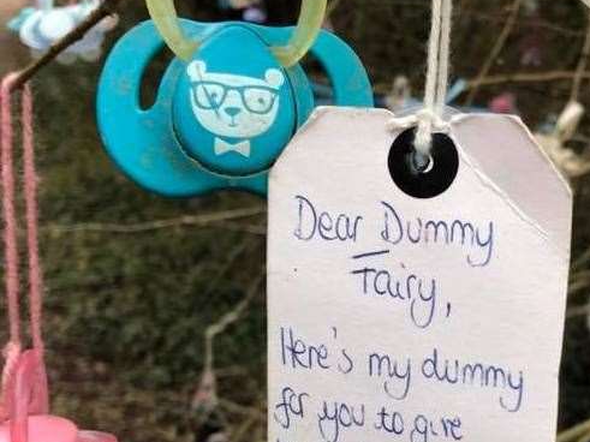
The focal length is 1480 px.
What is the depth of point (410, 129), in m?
0.226
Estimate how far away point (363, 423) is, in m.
0.240
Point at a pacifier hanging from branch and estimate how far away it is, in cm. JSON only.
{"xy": [219, 69], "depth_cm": 24.6}
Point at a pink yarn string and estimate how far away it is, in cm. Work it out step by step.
Position in the image: (33, 224)
Edges: (25, 84), (37, 351)
Apparent size = √((37 - 25)² + (351 - 84)²) = 267 px
True size ≈ 4.8 cm
Distance from the camera = focal length · true size / apparent size = 1480 · 4.8 / 267 = 26.6 cm
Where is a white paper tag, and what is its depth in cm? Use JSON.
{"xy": [407, 434], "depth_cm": 23.8}
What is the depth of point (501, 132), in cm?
22.2
